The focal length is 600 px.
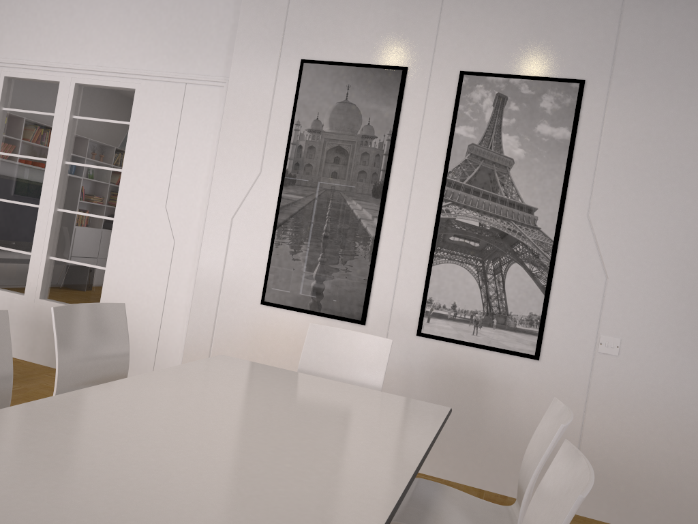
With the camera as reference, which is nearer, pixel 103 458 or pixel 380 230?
pixel 103 458

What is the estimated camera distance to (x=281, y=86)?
4.37 metres

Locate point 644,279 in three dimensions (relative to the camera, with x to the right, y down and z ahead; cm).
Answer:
(178, 18, 364)

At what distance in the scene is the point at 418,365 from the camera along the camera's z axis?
3999 millimetres

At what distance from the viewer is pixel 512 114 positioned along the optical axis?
389 centimetres

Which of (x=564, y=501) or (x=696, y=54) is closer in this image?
(x=564, y=501)

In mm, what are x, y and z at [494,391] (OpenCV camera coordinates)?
(928, 904, 3854)

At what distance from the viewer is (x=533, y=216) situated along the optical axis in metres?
3.82

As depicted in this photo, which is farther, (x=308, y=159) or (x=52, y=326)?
(x=52, y=326)

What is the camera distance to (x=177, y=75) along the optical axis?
4.79 m

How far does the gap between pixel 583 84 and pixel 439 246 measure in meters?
1.35

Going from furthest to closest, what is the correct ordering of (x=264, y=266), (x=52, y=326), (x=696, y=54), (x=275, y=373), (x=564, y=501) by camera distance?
1. (x=52, y=326)
2. (x=264, y=266)
3. (x=696, y=54)
4. (x=275, y=373)
5. (x=564, y=501)

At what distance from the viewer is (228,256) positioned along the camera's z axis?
14.5 feet

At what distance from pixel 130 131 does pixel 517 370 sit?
350cm

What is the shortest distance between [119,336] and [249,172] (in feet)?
6.00

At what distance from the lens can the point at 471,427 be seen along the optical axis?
3.88 meters

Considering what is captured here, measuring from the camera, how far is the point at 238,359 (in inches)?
121

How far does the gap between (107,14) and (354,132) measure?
249 centimetres

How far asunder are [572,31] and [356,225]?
1.85m

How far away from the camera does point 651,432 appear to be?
3593 millimetres

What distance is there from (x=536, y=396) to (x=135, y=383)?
2.50 meters

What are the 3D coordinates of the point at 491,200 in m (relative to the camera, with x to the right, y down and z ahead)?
(0.92, -0.32, 3.90)

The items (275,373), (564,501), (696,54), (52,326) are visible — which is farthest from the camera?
(52,326)
